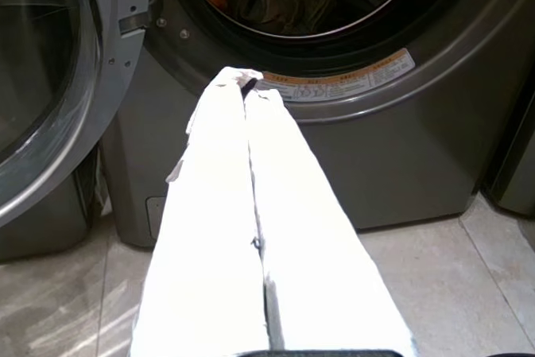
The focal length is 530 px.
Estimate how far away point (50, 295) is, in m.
0.89
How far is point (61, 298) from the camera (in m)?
0.89
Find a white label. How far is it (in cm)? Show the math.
Position in the image: (306, 90)
Opposite edges: (277, 89), (414, 66)
Size in the image = √((414 - 277)² + (89 - 66)²) = 139 px
True size ≈ 20.3 cm
Depth = focal length × true size / size in the image = 530 × 20.3 / 139 = 77.4 cm
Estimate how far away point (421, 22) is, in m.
0.75
